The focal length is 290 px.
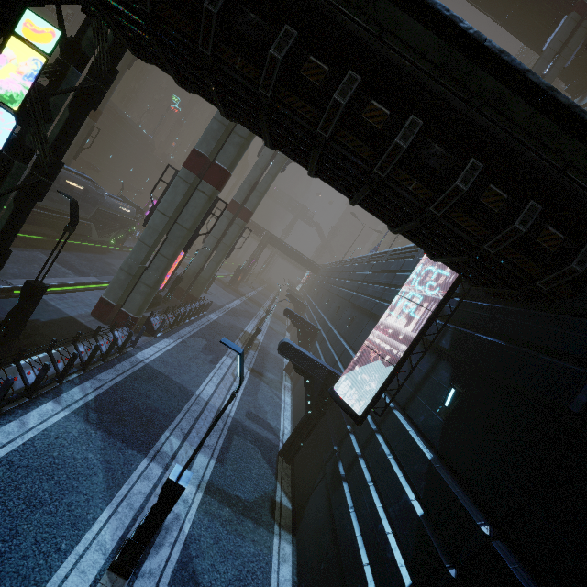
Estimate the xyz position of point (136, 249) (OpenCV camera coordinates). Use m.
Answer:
(-8.14, -2.25, 15.18)

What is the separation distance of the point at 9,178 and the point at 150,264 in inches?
287

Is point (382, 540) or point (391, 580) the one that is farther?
point (382, 540)

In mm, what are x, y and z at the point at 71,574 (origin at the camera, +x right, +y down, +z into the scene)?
(-4585, 5796, 6051)

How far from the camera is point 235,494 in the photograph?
1045cm

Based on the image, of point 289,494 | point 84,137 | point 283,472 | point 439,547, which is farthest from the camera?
point 84,137

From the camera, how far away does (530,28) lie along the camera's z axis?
96.4ft

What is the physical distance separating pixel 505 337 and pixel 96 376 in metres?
13.9

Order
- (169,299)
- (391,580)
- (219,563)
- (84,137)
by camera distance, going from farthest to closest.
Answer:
(84,137), (169,299), (219,563), (391,580)

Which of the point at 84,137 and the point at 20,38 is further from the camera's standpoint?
the point at 84,137

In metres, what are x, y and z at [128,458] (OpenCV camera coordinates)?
(-5.18, 5.18, 9.24)

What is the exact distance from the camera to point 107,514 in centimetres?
746

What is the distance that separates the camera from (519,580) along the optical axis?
415 cm

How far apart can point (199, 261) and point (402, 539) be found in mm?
23738

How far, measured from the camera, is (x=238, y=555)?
8.52 m

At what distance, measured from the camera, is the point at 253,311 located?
42.5 meters

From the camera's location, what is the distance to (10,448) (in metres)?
7.48

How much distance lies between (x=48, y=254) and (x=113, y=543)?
72.0ft

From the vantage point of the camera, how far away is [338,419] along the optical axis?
40.1 feet

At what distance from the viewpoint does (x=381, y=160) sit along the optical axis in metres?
5.54

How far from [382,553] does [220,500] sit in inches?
225

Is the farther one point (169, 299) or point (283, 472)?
point (169, 299)

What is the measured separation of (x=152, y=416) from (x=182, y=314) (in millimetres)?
10232
